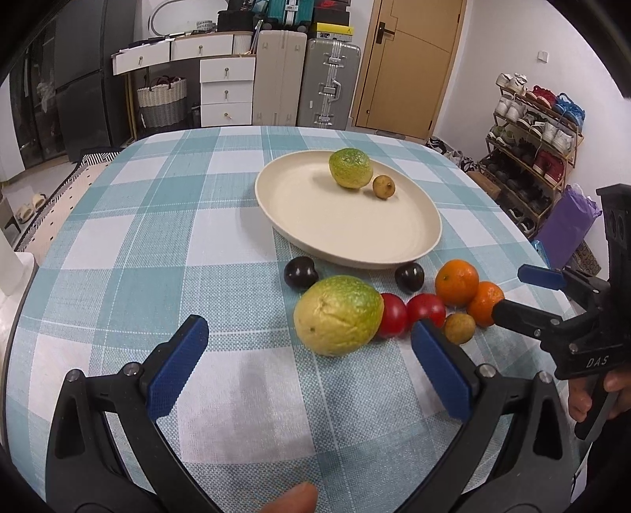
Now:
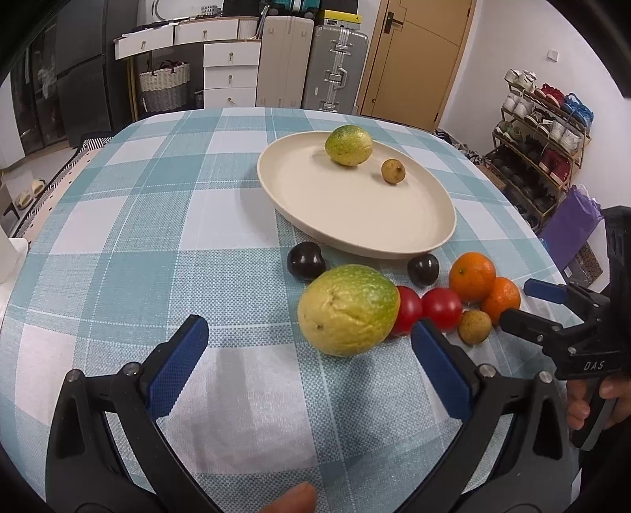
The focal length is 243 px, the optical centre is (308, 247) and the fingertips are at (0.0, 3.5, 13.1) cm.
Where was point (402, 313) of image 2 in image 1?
[386, 316]
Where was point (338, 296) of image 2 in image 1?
[327, 303]
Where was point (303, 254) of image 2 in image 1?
[298, 267]
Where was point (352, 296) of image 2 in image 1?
[339, 302]
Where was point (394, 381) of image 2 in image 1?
[383, 379]
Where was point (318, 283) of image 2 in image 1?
[311, 292]
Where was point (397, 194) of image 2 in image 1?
[387, 208]
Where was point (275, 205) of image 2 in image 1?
[272, 223]
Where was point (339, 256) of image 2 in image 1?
[332, 268]
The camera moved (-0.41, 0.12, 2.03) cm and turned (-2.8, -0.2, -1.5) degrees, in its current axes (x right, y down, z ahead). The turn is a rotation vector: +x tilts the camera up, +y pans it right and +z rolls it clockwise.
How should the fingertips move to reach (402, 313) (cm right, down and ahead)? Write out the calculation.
Same point in image 1: (386, 316)
Lens distortion: too large to triangulate
Estimated depth: about 13.8 cm
Right of the camera: about 5.8 cm
Down from the camera: about 4.0 cm
Offset = (right, down, depth) - fingertips = (5.8, 4.0, 13.8) - (0.0, 3.5, 13.1) = (5.8, 0.5, 0.7) cm
Between the fingers? no
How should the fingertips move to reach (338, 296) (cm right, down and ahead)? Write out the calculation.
Same point in image 1: (327, 303)
Lens distortion: small
Corrected for the turn = (327, 303) rotated by (2.8, 0.2, 1.5) degrees = (326, 291)
Parallax in x = 326 - 338 = -12 px
Pixels from centre = 326 - 308 = 18 px
Depth = (focal length * move right - pixels from centre * move ahead) / parallax = (243 * (-0.41) - 18 * 2.03) / (-12) = (-99.63 - 36.54) / (-12) = -136.17 / (-12) = 11.3 cm
Right of the camera = (x - centre x) * depth / focal length = (338 - 308) * 11.3 / 243 = 1.4 cm
Down from the camera = (y - centre y) * depth / focal length = (296 - 247) * 11.3 / 243 = 2.3 cm
Offset = (right, down, depth) - fingertips = (1.4, 2.3, 11.3) - (0.0, 3.5, 13.1) = (1.4, -1.2, -1.8) cm
Between the fingers? maybe
